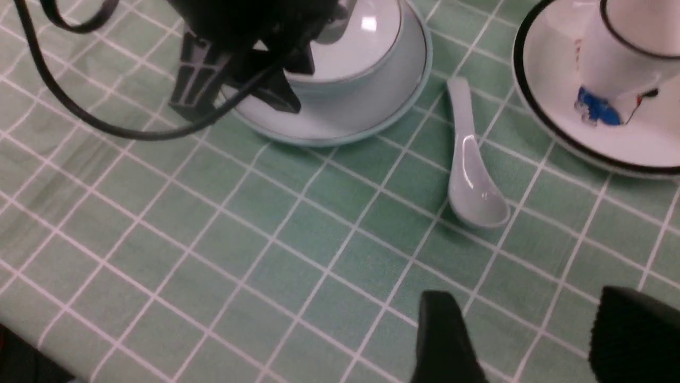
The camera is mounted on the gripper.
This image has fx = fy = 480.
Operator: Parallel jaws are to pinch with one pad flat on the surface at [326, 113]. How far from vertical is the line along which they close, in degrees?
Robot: 7
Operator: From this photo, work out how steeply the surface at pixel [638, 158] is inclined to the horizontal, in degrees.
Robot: 32
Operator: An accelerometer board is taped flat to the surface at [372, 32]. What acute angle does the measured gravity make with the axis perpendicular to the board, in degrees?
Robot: 10
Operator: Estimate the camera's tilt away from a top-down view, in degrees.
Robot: 23
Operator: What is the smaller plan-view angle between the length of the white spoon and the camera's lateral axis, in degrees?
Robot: 82
